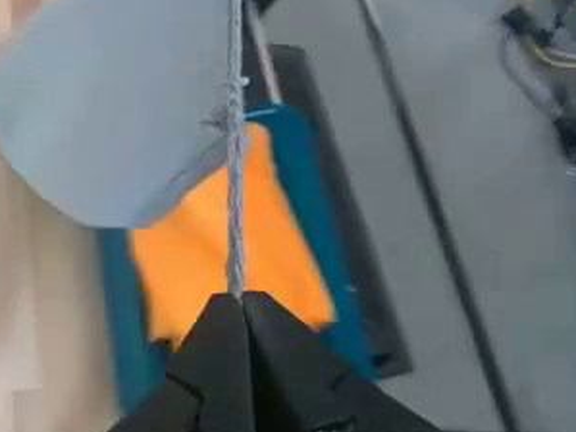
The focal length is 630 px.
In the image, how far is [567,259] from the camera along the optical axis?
8.211 feet

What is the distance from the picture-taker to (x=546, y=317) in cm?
228.3

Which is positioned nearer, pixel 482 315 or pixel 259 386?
pixel 259 386

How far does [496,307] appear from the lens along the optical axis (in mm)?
2147

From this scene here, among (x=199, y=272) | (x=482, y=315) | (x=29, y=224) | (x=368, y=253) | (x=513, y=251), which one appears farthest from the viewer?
(x=513, y=251)

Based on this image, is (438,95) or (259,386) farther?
(438,95)

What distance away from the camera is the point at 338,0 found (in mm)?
2369

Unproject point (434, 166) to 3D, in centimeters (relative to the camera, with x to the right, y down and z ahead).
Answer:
(48.8, -17.0, 227.2)

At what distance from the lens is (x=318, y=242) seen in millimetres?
530

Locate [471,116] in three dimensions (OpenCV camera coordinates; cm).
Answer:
(68.1, -38.1, 254.7)

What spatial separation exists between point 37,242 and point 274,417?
0.397 meters

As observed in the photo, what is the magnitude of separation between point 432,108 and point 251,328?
95.09 inches

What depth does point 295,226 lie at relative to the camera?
535mm

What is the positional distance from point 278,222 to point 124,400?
0.642 feet

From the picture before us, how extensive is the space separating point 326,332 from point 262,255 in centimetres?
7.9

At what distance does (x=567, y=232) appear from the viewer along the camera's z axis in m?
2.587

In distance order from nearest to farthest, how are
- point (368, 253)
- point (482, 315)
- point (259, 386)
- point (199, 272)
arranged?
point (259, 386) < point (199, 272) < point (368, 253) < point (482, 315)

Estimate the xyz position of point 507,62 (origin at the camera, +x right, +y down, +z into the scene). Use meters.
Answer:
(0.929, -0.666, 2.909)

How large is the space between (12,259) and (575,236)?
2.533m

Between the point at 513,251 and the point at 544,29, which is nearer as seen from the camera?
the point at 513,251

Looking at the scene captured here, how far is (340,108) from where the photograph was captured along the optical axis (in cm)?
210.5

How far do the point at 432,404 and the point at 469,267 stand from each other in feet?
1.724

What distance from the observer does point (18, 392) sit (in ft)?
1.251
